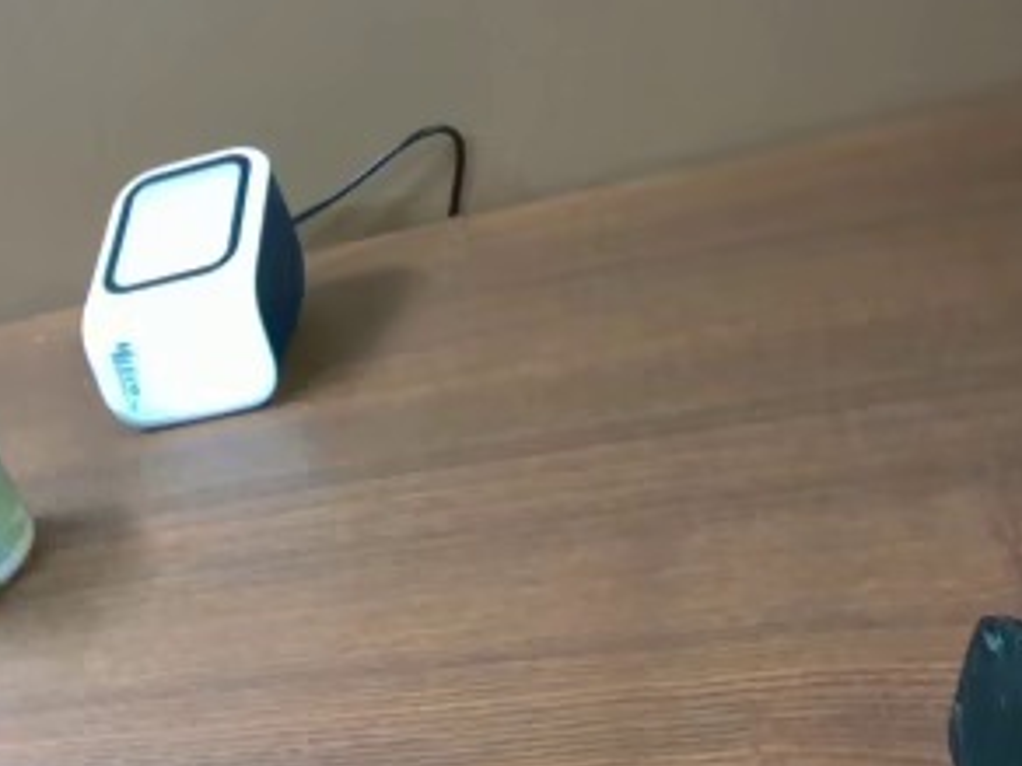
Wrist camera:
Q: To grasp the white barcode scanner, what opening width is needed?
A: 10.7cm
